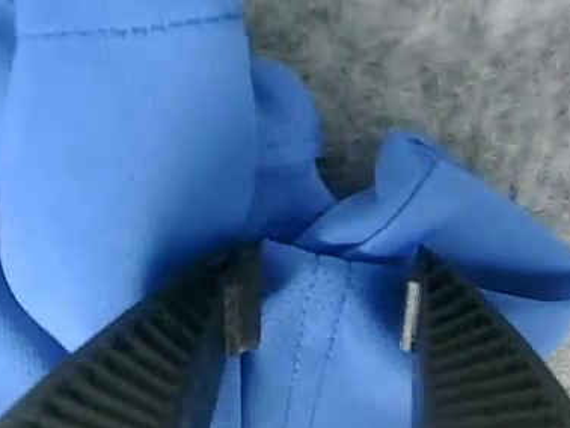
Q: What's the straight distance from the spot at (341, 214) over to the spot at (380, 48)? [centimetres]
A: About 3.5 centimetres, straight-line.
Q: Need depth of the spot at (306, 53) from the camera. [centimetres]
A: Approximately 13.6 centimetres.
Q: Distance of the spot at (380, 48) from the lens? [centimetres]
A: Close to 13.4 centimetres.
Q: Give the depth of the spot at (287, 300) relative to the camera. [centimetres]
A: The camera is 13.6 centimetres from the spot at (287, 300).
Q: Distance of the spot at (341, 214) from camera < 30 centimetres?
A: yes
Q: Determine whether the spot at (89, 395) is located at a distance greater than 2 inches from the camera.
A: yes
